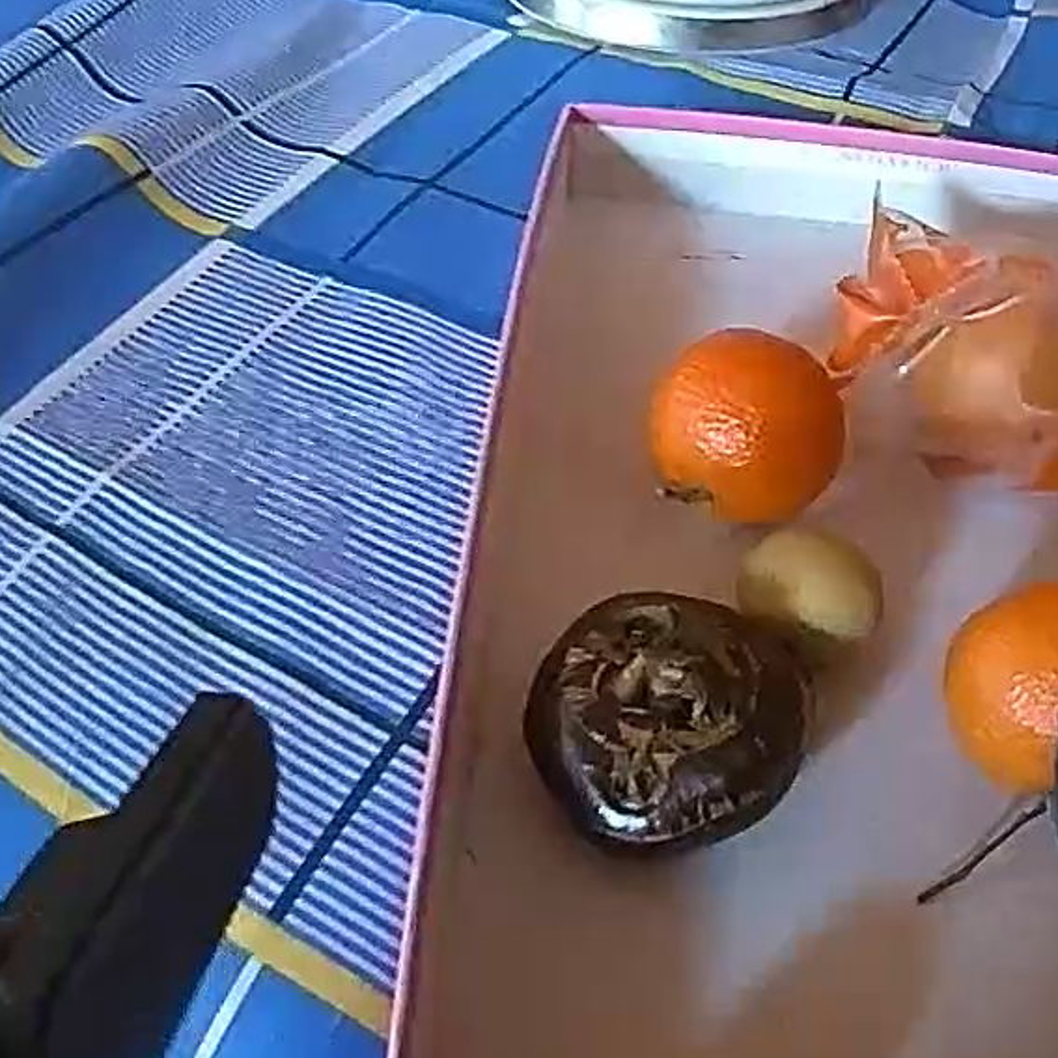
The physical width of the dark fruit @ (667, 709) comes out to 4.6cm.
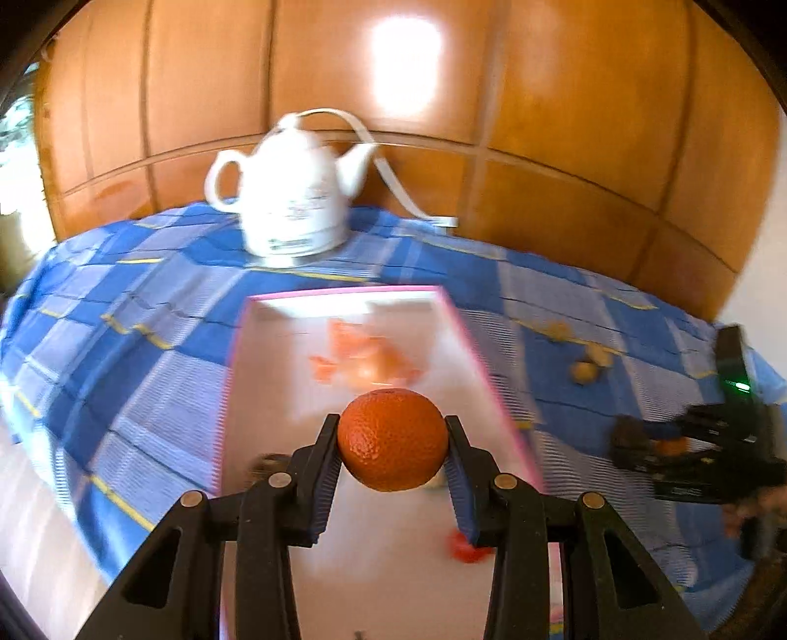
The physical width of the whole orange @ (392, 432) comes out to 3.8cm.
